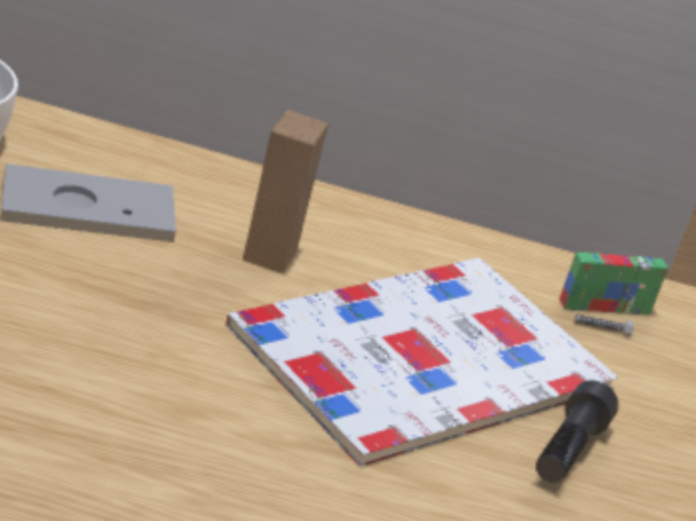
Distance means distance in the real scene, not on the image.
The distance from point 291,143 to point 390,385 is 7 inches.
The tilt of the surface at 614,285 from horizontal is 90°.
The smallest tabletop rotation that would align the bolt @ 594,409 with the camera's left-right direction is 63°.
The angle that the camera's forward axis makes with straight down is 59°.
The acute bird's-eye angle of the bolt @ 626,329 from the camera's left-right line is 2°.
